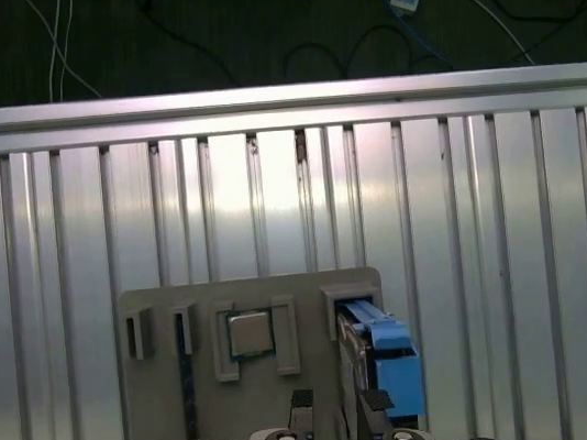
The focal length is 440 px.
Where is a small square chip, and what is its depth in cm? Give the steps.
Location: (248, 331)
Edge pixels: (248, 312), (252, 355)
Apparent span = √((252 - 248)² + (355 - 312)²) = 43 px
Actual span ≈ 3.3 cm
Distance = focal length × actual span / apparent span = 440 × 3.3 / 43 = 33.8 cm
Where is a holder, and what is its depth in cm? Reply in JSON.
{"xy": [159, 414], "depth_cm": 34.1}
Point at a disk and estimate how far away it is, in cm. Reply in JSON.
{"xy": [384, 358], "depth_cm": 19.8}
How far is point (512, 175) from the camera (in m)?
0.36
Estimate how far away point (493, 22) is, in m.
1.23
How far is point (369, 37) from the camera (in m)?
1.21
